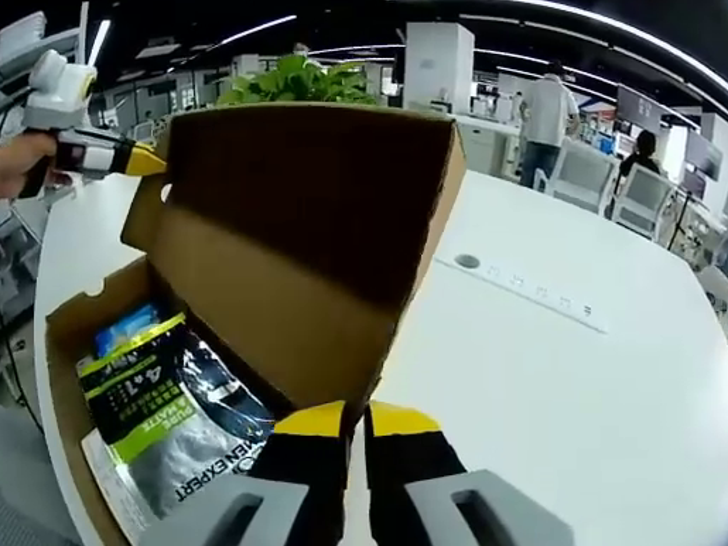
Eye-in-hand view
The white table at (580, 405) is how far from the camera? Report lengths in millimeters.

234 mm

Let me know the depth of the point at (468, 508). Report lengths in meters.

0.050 m

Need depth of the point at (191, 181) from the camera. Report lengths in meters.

0.234 m

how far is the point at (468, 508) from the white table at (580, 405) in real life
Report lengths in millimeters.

291 mm

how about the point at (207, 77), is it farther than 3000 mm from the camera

Yes

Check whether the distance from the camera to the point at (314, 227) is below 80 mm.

No

